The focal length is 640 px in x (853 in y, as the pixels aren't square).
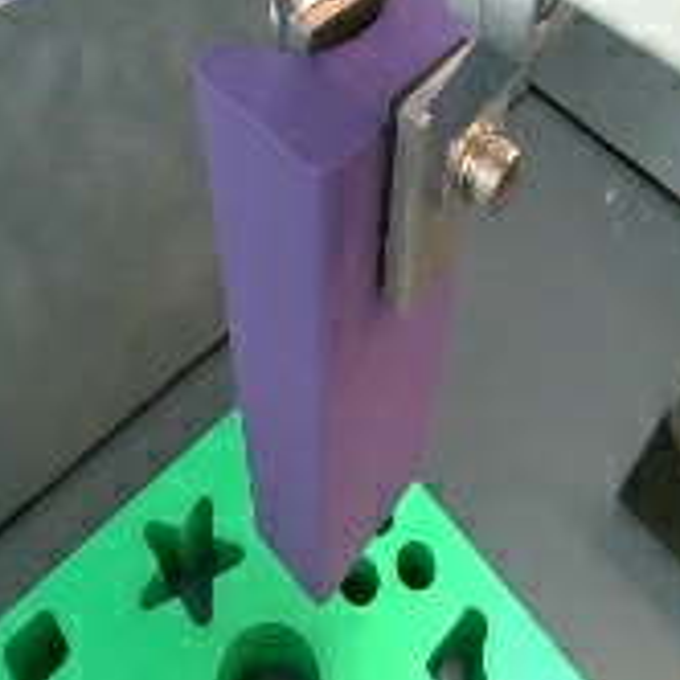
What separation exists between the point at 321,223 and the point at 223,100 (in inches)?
1.03

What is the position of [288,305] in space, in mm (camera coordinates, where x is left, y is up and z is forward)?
(11, 6, 142)

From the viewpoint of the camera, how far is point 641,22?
71mm

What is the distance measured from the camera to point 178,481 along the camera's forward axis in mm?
361

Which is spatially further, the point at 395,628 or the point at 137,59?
the point at 137,59

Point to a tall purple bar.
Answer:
(333, 280)

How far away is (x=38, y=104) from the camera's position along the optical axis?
1.949 feet

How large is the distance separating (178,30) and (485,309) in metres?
0.39

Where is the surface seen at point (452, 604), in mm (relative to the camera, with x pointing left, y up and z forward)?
(-59, -103, 332)

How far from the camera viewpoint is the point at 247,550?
13.46 inches

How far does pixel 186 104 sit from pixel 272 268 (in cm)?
50.4

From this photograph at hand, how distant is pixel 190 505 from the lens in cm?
35.4

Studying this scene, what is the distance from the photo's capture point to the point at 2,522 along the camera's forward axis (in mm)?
389

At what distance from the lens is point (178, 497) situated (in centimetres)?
35.6

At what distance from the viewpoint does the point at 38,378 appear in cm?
44.1

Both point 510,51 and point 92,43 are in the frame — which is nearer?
point 510,51

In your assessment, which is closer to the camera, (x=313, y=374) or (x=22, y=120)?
(x=313, y=374)

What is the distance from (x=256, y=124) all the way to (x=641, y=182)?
54.6 centimetres
